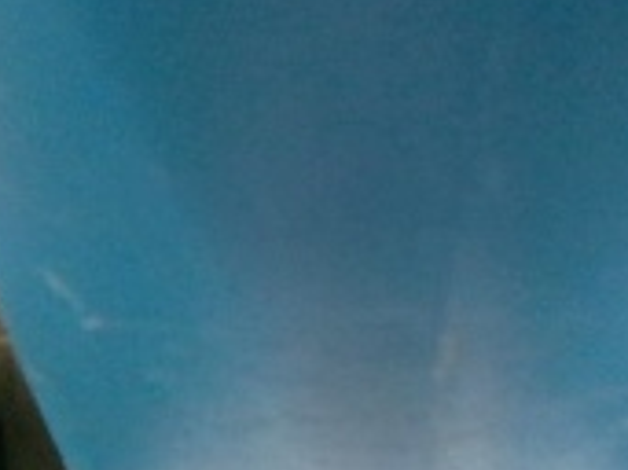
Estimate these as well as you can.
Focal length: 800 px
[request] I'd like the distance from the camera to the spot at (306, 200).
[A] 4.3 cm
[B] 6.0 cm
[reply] A
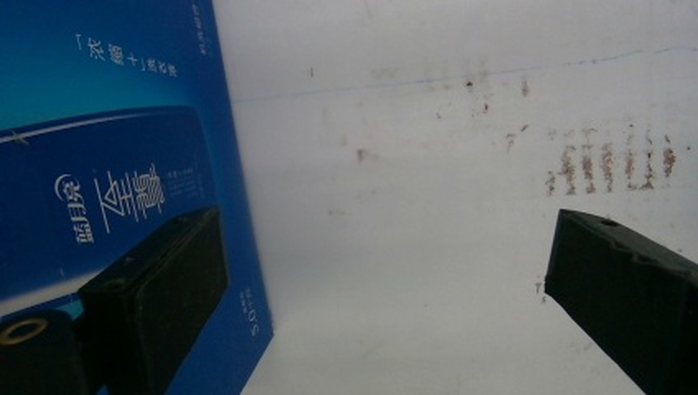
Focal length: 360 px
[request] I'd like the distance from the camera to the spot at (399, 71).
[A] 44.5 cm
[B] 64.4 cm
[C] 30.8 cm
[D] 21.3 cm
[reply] D
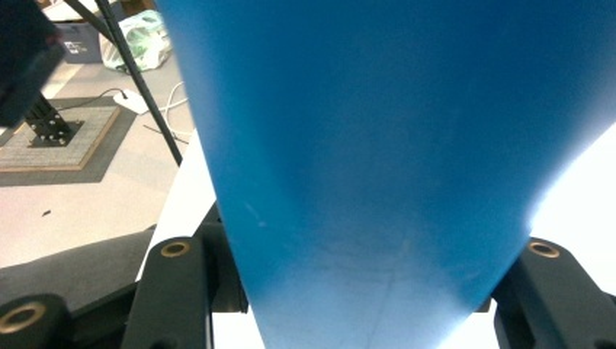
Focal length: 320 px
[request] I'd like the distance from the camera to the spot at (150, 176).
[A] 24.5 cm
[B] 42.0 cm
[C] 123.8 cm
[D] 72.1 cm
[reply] C
